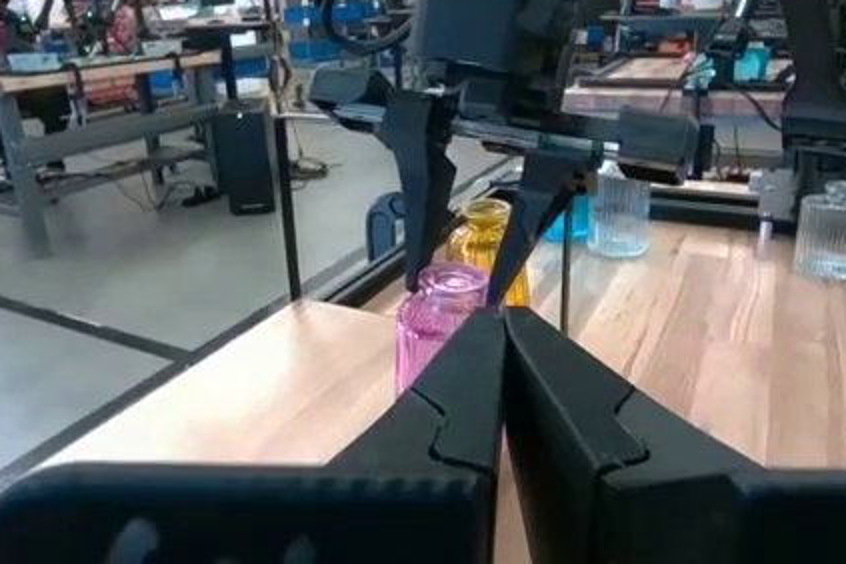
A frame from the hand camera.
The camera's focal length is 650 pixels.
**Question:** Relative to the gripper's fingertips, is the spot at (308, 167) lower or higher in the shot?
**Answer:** Higher.

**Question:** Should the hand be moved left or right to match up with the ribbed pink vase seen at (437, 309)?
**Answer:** Left.

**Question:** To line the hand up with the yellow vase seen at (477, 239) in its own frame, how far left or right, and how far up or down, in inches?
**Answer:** Right: 0.3 inches / down: 4.2 inches.

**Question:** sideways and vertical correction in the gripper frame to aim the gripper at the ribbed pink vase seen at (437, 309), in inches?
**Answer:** Left: 0.6 inches / down: 3.2 inches.

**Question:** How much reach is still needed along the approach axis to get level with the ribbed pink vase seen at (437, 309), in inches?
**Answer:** 6.7 inches.

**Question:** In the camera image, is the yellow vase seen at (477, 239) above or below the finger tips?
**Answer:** Above.

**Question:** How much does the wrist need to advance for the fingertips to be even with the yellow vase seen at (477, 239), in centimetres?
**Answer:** 32.5 centimetres.

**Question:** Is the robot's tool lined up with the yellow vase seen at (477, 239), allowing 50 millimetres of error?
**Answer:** No.

